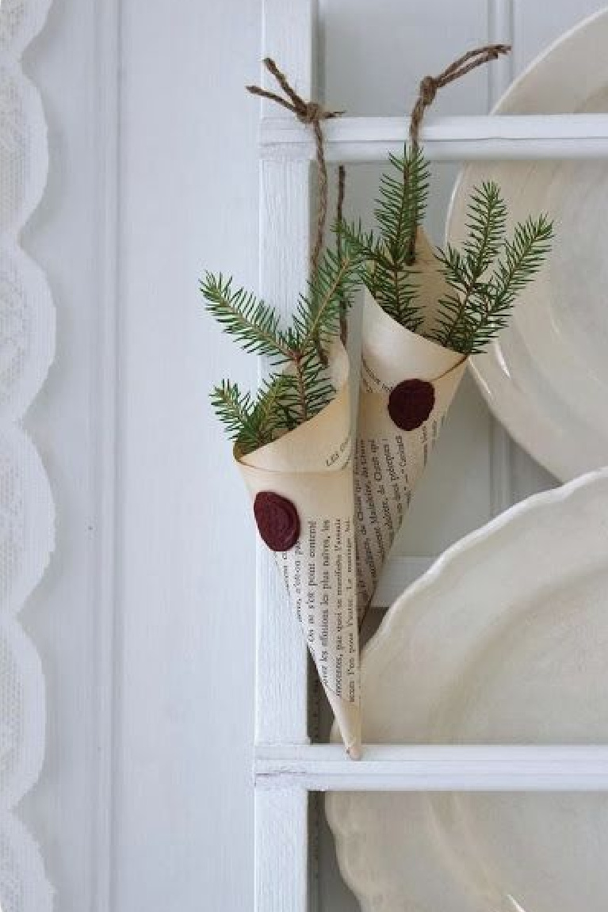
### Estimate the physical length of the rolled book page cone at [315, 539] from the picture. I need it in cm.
19.0

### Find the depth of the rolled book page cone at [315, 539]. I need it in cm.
86.4

